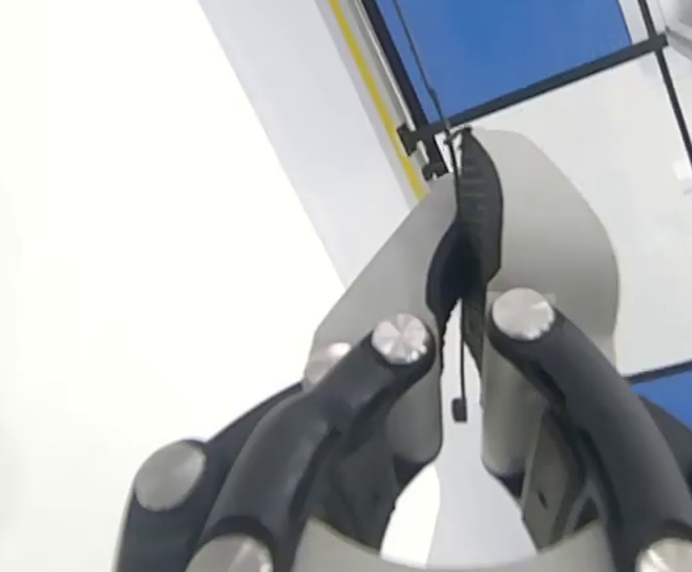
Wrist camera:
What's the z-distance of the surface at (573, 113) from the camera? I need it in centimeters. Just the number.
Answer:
210.3
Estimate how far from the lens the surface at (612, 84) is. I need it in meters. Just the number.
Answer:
1.991
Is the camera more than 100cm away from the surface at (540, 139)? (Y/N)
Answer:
Y
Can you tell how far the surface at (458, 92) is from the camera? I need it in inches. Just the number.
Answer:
91.0
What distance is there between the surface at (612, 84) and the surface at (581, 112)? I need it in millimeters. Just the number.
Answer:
159
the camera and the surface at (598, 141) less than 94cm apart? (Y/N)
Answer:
N
